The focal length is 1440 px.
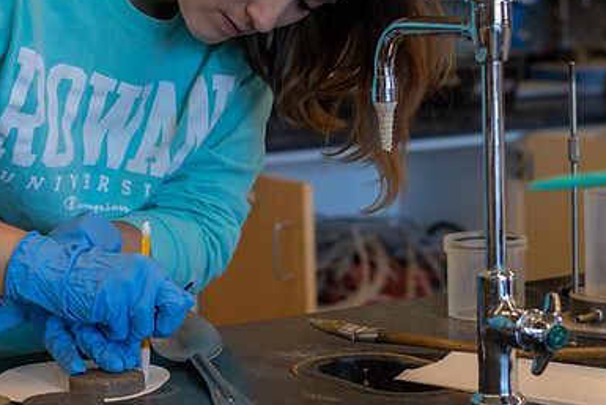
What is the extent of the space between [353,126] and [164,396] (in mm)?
464

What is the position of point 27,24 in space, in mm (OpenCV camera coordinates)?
(-288, -186, 1498)

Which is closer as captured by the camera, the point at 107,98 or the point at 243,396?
the point at 243,396

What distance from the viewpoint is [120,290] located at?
133cm

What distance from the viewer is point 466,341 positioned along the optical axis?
1.54 metres

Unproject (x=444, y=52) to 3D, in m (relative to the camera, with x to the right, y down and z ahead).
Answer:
(0.17, -0.18, 1.70)

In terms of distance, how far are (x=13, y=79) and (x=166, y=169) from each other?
0.22m

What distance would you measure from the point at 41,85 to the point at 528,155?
208 centimetres

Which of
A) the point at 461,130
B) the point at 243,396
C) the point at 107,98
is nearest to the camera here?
the point at 243,396

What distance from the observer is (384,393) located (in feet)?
4.40

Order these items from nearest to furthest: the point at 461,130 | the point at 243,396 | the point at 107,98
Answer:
the point at 243,396
the point at 107,98
the point at 461,130

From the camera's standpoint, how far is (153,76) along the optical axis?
1600mm

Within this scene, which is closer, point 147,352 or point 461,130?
point 147,352

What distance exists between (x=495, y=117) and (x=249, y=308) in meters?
1.91

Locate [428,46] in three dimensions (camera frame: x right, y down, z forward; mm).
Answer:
(146, -180, 1655)

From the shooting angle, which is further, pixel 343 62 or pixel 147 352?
pixel 343 62

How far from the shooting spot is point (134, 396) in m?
1.34

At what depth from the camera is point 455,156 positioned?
393 cm

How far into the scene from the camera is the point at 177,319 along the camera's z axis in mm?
1369

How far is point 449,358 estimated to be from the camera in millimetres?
1463

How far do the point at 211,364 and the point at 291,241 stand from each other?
1568 mm

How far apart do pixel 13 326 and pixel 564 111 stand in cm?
233

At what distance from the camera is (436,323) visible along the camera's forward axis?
1.63 m
